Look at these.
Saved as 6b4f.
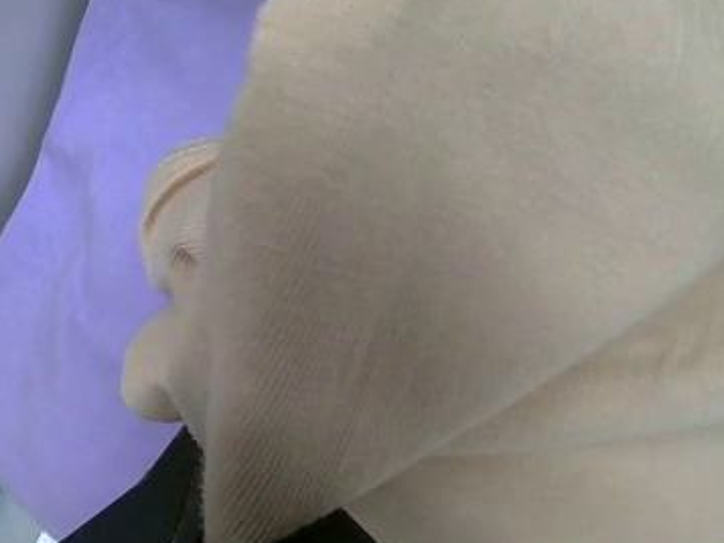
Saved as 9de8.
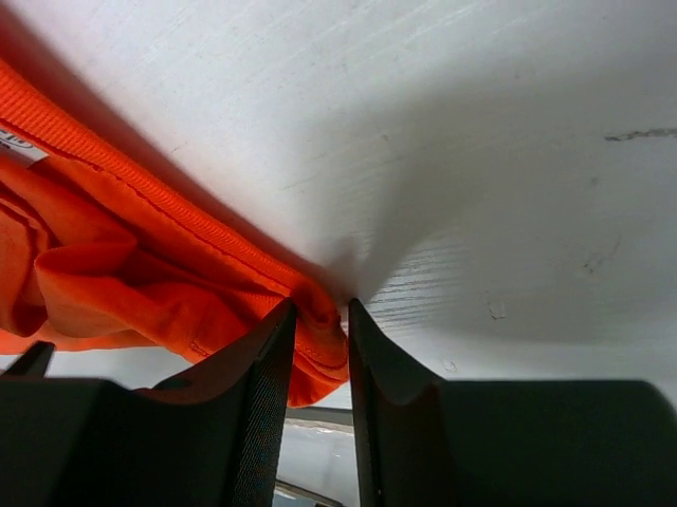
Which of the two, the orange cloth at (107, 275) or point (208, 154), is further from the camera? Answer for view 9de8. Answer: orange cloth at (107, 275)
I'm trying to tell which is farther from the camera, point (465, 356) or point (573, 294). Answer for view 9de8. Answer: point (465, 356)
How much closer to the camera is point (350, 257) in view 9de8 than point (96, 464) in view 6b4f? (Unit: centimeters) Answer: 15.1
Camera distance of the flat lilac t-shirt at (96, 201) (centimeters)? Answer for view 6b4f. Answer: 29.4
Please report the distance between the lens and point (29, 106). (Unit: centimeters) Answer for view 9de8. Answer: 10.5
